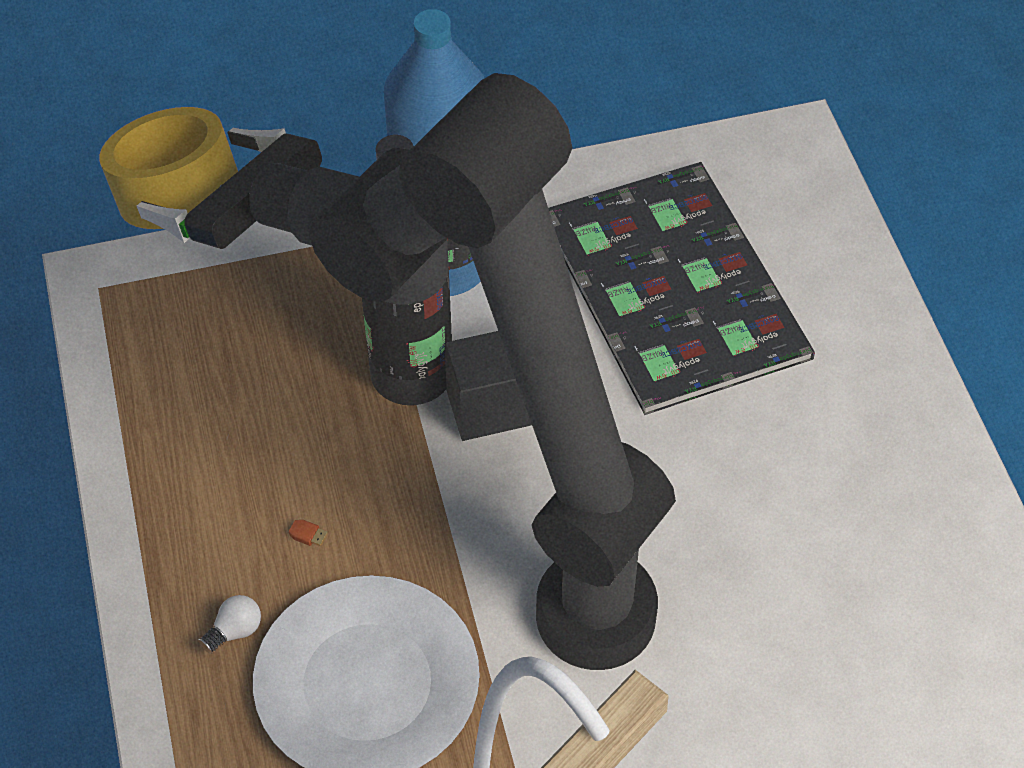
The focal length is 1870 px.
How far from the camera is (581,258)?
69.81 inches

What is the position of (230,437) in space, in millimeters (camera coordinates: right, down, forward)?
(-251, 48, 1672)

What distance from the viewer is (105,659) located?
1.548 metres

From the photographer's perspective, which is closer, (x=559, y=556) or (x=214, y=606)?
(x=559, y=556)

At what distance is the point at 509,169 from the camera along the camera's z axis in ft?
3.803

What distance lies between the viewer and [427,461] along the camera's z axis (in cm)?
165.7

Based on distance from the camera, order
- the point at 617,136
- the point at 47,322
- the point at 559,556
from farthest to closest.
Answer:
1. the point at 617,136
2. the point at 47,322
3. the point at 559,556

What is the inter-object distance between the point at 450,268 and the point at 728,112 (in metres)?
1.524

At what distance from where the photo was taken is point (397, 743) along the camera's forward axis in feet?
4.903

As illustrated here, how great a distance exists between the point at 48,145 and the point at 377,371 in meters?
1.626

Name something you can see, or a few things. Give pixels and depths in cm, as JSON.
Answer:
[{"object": "plate", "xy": [366, 675], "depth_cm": 153.4}, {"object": "bulb", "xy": [232, 622], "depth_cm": 153.2}]

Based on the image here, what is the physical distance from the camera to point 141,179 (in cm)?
142.5

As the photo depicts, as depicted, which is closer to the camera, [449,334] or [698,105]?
[449,334]

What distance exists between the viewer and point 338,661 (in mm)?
1541

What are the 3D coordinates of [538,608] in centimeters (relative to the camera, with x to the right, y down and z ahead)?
(2.2, 18.4, 153.9)

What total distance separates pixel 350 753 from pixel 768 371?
0.524 m

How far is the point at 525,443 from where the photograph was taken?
1669mm

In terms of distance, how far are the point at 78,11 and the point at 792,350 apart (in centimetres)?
197.8
